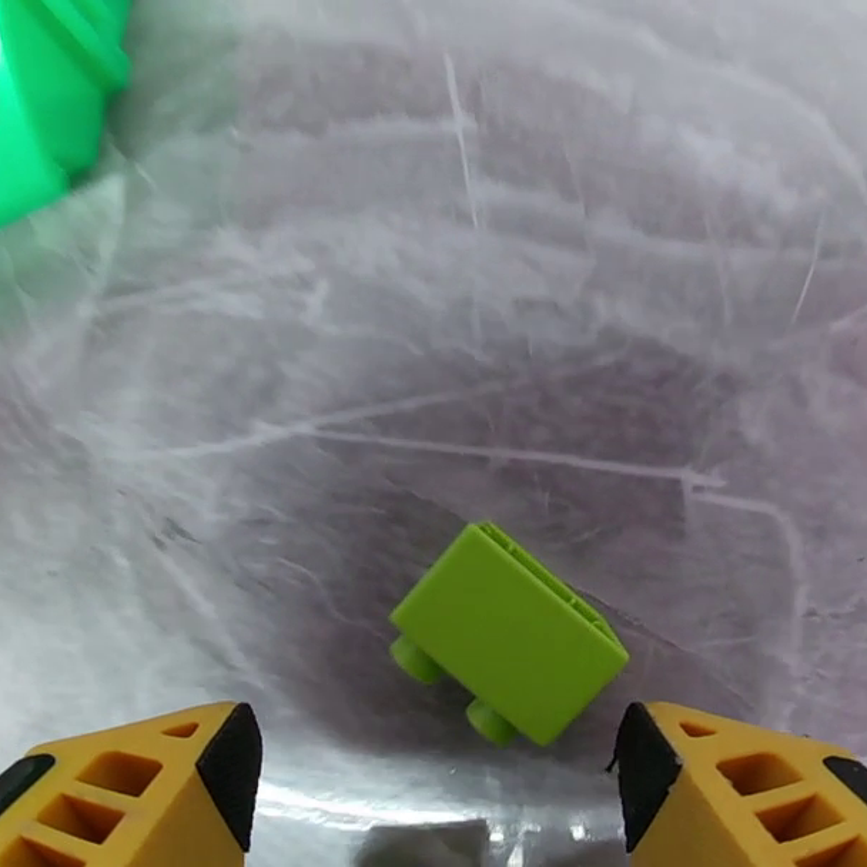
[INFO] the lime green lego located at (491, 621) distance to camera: 3.3 inches.
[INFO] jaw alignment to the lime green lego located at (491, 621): 0.2 inches to the right, 0.9 inches up.
